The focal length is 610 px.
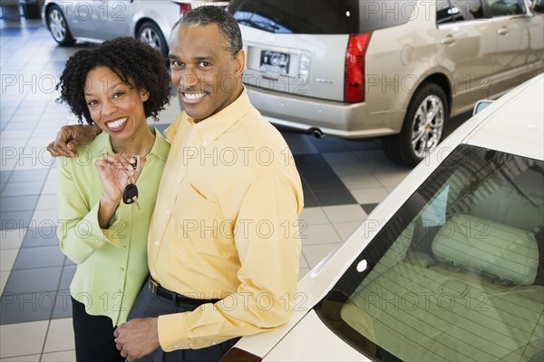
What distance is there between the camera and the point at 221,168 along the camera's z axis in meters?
1.52

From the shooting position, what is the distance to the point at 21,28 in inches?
471

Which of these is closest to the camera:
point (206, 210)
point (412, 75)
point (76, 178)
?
point (206, 210)

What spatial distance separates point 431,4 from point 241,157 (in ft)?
12.1

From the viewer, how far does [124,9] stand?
8172 millimetres

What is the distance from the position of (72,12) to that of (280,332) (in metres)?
8.48

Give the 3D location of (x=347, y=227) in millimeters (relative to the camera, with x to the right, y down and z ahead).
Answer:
(514, 314, 4172)

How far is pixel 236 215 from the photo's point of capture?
1.51 meters

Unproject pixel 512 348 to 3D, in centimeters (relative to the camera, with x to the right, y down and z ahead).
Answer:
(62, 43, 158)

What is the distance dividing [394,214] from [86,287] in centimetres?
98

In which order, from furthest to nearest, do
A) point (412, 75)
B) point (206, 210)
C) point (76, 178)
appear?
point (412, 75) > point (76, 178) > point (206, 210)

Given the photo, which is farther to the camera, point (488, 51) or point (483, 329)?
point (488, 51)

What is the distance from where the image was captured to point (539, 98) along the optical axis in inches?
84.0

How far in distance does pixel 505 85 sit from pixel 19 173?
434cm

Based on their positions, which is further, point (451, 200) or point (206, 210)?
point (451, 200)

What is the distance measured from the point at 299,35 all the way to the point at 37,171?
2.49 m

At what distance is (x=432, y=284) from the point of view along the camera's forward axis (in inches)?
70.6

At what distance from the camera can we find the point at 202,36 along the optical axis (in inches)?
59.9

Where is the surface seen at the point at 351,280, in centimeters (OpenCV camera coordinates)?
(23, 29, 182)

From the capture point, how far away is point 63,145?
6.23 feet

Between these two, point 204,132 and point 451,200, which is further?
point 451,200

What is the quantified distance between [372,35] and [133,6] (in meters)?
4.66

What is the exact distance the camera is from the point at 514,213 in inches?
72.6
